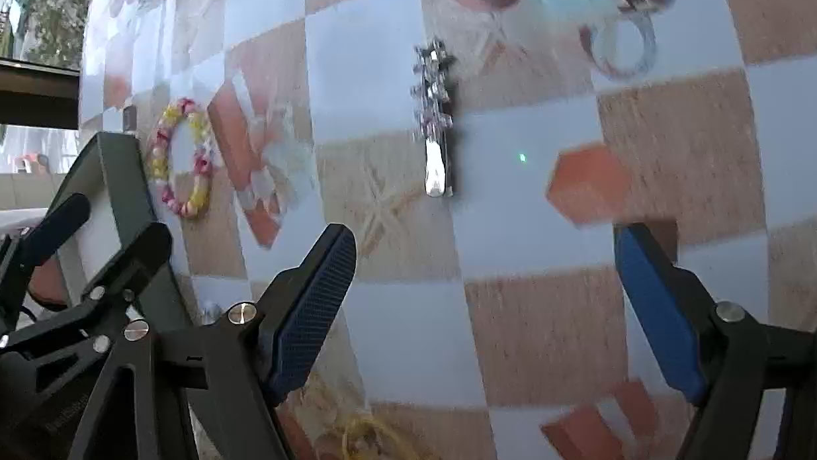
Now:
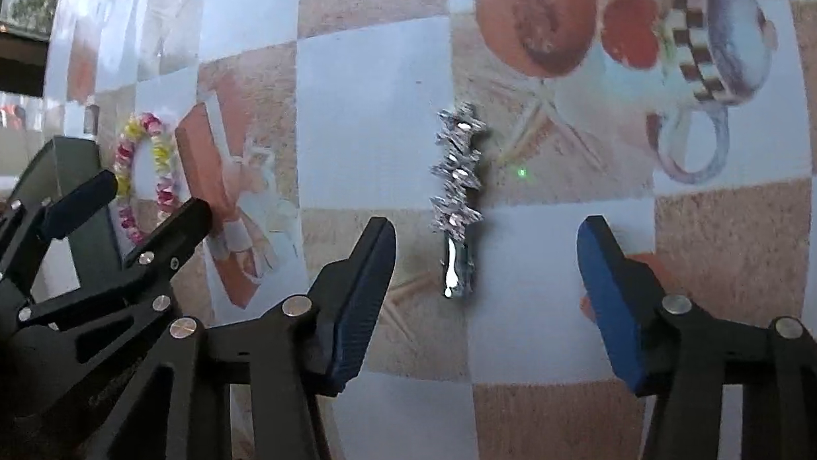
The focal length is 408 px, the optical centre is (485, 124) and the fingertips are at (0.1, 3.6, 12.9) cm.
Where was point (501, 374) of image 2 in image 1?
[487, 269]
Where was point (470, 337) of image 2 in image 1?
[457, 233]
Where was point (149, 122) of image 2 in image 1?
[185, 105]
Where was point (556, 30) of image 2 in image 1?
out of view
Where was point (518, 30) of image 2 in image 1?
out of view
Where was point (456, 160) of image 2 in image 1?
[430, 80]
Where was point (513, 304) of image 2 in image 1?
[489, 197]
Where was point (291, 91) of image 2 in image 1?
[302, 56]
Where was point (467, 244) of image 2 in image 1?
[444, 148]
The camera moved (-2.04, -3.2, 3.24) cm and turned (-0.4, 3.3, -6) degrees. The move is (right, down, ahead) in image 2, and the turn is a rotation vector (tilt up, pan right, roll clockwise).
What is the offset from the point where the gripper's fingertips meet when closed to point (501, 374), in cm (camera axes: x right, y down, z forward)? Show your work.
In image 1: (487, 269)
Lens distortion: too large to triangulate
Estimated depth ≈ 12.6 cm
Right of the camera ≈ 0.6 cm
Down from the camera ≈ 9.0 cm
Offset = (right, down, depth) - fingertips = (0.6, 9.0, 12.6) - (0.1, 3.6, 12.9) = (0.5, 5.4, -0.3) cm
Is that point where the fingertips would close? no
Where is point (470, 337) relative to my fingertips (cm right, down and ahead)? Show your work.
In image 1: (457, 233)
Lens distortion: too large to triangulate
Estimated depth ≈ 12.9 cm
Right of the camera ≈ -0.5 cm
Down from the camera ≈ 7.5 cm
Offset = (right, down, depth) - fingertips = (-0.5, 7.5, 12.9) - (0.1, 3.6, 12.9) = (-0.6, 3.9, 0.0) cm
Is that point where the fingertips would close? no
